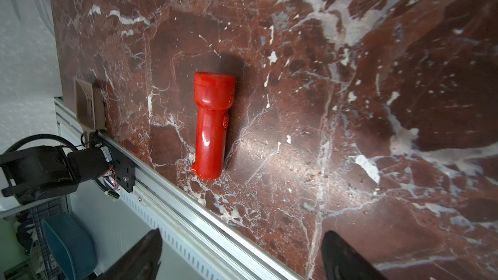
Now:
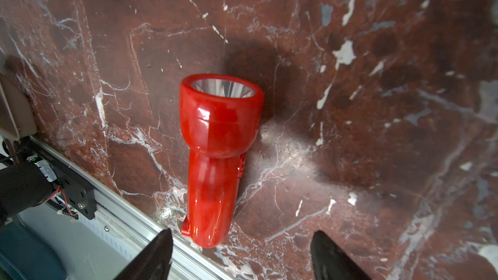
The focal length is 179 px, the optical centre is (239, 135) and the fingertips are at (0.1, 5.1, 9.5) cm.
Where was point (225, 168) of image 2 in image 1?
[216, 117]
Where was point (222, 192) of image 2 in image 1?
[215, 133]
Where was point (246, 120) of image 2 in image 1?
[223, 88]
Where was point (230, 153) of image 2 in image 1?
[218, 107]
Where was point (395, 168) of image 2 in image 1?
[305, 115]
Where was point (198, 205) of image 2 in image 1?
[202, 144]
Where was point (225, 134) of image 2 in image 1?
[215, 94]
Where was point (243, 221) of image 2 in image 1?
[232, 170]
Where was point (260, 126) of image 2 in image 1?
[236, 98]
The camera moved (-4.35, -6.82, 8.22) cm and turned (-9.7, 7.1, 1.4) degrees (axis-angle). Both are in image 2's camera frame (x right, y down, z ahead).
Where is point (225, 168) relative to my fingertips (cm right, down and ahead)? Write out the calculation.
Match in image 1: (216, 117)
Lens distortion: small
Without the rotation = (216, 117) rotated by (9.7, -7.1, -1.4) degrees = (191, 86)
Shift in y = 86 - 168 = -82 px
Pixels from centre = 86 - 135 = -49 px
Depth = (focal length * move down - pixels from centre * move ahead) / shift = (179 * (-6.82) - (-49) * 8.22) / (-82) = (-1220.78 - (-402.78)) / (-82) = -818 / (-82) = 10.0 cm
Right of the camera = (x - centre x) * depth / focal length = (225 - 239) * 10.0 / 179 = -0.8 cm
Down from the camera = (y - centre y) * depth / focal length = (168 - 135) * 10.0 / 179 = 1.8 cm
From the fingertips = (right, down, depth) - fingertips = (-0.8, 1.8, 10.0) - (0.1, 5.1, 9.5) = (-0.9, -3.3, 0.5) cm
Between the fingers? no
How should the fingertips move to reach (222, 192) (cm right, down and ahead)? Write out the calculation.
Match in image 1: (215, 133)
Lens distortion: small
Without the rotation = (215, 133) rotated by (9.7, -7.1, -1.4) degrees = (191, 103)
Shift in y = 103 - 192 = -89 px
Pixels from centre = 103 - 135 = -32 px
Depth = (focal length * move down - pixels from centre * move ahead) / shift = (179 * (-6.82) - (-32) * 8.22) / (-89) = (-1220.78 - (-263.04)) / (-89) = -957.74 / (-89) = 10.8 cm
Right of the camera: about -1.0 cm
Down from the camera: about 3.2 cm
From the fingertips = (right, down, depth) - fingertips = (-1.0, 3.2, 10.8) - (0.1, 5.1, 9.5) = (-1.1, -1.9, 1.3) cm
Between the fingers? no
